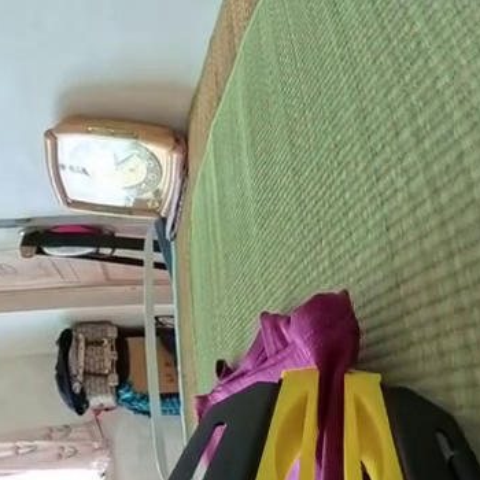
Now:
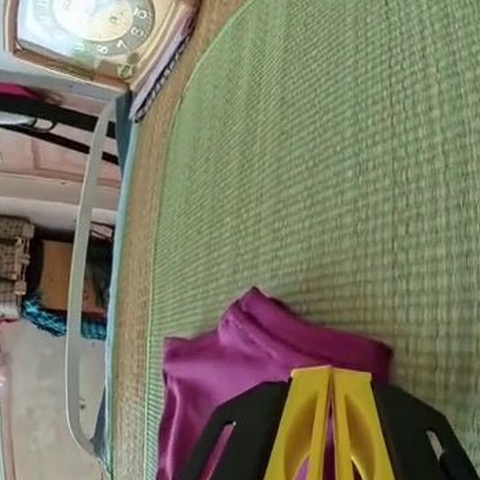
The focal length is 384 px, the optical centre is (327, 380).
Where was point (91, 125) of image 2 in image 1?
[141, 245]
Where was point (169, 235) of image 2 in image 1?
[198, 323]
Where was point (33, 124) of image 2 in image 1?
[98, 251]
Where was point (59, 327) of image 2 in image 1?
[148, 405]
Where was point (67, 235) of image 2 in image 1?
[141, 329]
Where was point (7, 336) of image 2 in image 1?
[107, 423]
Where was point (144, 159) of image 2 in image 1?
[181, 269]
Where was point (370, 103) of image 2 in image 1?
[242, 239]
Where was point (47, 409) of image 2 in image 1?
out of view
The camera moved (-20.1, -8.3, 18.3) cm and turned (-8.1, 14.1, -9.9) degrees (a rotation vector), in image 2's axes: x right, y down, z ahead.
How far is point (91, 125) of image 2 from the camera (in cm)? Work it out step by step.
Match in image 1: (141, 245)
Lens distortion: too large to triangulate
Estimated depth ≈ 84.0 cm
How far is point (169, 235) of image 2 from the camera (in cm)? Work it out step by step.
Match in image 1: (198, 323)
Lens distortion: too large to triangulate
Estimated depth ≈ 50.2 cm
